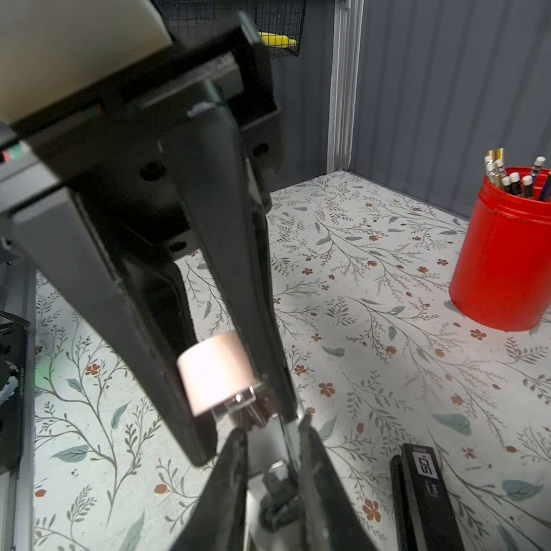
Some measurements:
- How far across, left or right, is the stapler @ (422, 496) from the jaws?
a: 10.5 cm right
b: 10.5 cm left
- a
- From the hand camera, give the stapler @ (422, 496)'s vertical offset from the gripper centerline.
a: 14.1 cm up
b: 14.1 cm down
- b
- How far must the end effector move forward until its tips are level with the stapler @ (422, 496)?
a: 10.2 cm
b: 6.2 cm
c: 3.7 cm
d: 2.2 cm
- b
